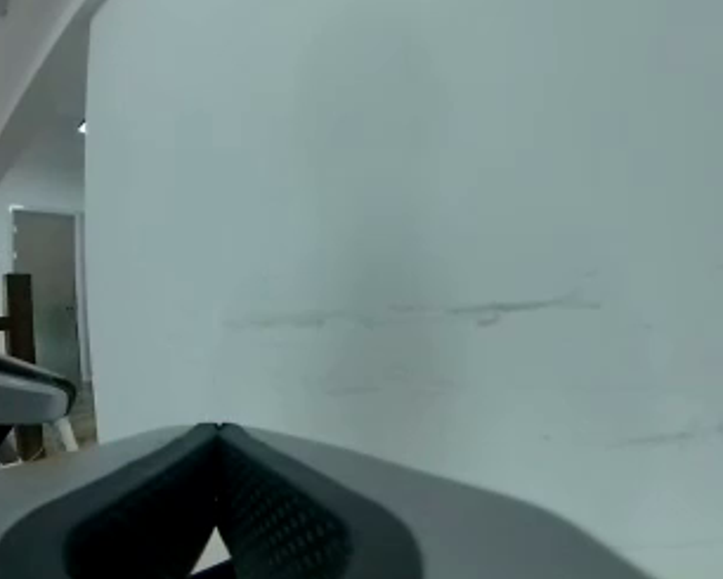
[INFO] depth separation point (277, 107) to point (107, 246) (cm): 22.1
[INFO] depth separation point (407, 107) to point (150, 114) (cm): 20.3
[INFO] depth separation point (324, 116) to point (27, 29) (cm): 52.3
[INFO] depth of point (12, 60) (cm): 108.6
